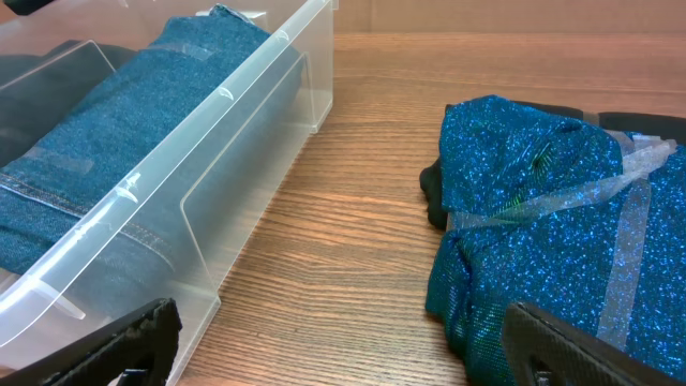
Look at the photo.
how far is the container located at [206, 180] away from the gripper tips
Use mm. No need to be exact.
Answer: 130 millimeters away.
How far are you from the sparkly garment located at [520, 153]? Measure from the fingertips. Use mm. No need to be exact.
Answer: Something like 168 millimeters.
